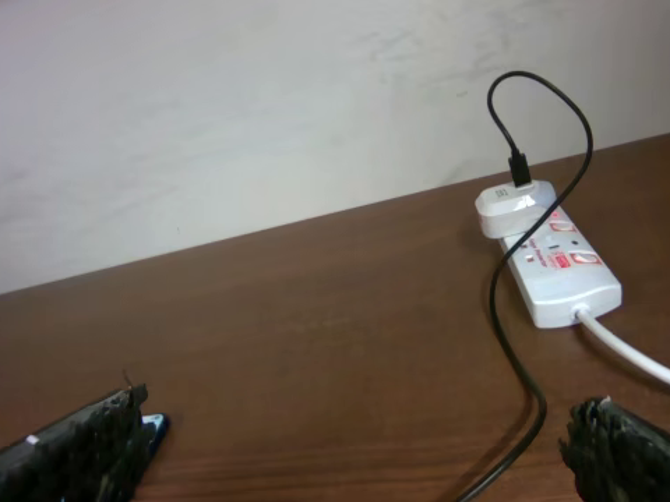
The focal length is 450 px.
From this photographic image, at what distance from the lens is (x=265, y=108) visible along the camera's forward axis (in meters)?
0.582

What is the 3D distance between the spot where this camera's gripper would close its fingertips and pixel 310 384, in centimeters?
27.8

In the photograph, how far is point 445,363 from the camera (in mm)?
334

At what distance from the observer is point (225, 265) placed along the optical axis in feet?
1.976

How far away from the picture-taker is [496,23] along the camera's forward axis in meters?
0.503

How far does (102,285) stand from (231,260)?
0.211 meters

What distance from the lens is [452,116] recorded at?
0.561 m

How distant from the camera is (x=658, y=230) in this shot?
383 millimetres

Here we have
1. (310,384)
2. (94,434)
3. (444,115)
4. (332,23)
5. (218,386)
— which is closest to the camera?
(94,434)

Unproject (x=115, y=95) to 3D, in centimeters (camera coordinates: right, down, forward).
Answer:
(-28.0, -20.0, 59.6)

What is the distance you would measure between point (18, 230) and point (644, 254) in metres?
0.818

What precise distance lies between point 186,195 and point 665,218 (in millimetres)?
577

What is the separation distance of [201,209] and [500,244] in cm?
42.8

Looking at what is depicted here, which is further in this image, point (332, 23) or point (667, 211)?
point (332, 23)

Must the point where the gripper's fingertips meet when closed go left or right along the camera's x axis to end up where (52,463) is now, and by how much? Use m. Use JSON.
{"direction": "left", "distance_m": 0.048}

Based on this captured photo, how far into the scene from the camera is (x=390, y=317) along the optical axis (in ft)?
1.317

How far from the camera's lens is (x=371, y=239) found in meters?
0.542

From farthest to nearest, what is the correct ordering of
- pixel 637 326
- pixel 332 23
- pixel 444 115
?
1. pixel 444 115
2. pixel 332 23
3. pixel 637 326

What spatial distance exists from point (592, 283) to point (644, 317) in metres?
0.041

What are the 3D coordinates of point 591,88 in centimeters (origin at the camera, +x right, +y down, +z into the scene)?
(30.8, -19.6, 52.3)

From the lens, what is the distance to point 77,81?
0.593 metres

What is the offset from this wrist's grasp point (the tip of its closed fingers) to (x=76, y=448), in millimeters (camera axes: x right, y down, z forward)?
(-48, -3, -19)

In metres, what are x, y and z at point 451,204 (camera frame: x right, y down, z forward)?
(0.145, -0.058, 0.554)

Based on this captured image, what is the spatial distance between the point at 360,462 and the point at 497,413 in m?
0.092

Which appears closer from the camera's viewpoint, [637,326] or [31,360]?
[637,326]

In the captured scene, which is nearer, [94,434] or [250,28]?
[94,434]

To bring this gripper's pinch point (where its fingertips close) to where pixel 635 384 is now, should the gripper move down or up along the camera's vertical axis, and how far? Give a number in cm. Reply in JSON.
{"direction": "down", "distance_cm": 4.8}
